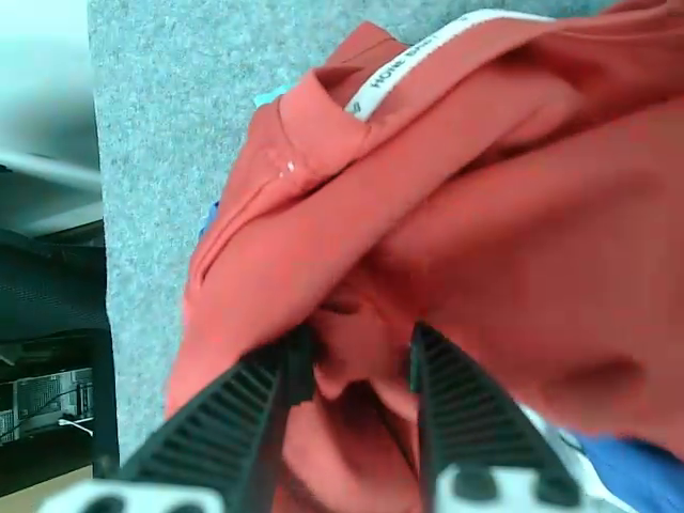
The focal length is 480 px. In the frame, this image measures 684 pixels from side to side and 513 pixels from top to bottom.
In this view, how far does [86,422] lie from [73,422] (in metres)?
0.035

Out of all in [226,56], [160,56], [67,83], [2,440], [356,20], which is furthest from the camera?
[2,440]

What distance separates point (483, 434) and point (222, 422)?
0.049m

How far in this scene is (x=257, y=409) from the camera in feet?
0.324

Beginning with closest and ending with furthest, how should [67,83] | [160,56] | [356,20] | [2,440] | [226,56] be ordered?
1. [356,20]
2. [226,56]
3. [160,56]
4. [67,83]
5. [2,440]

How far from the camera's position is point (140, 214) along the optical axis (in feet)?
1.199

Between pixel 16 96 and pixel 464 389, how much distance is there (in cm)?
91.9

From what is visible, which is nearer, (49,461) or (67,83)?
(67,83)

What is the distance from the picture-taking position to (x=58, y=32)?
68.6 centimetres

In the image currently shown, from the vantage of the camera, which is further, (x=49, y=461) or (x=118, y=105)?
(x=49, y=461)

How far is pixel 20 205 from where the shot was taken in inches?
44.45

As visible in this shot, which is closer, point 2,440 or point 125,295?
point 125,295

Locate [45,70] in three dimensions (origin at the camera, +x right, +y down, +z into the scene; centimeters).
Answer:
(-45.7, -29.0, 74.6)

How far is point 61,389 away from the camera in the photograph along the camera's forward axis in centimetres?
138.7

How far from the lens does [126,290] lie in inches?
14.67

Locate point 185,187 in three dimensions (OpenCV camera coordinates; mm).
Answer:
(-110, -49, 341)

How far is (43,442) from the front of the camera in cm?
130.5

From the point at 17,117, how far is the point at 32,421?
2.940 ft

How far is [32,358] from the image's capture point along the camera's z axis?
4.437 ft

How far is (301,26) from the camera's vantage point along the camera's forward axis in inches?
11.50

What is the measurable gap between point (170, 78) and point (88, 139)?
2.368 ft

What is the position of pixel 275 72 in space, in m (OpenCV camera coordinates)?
(-0.041, -0.116, 0.302)
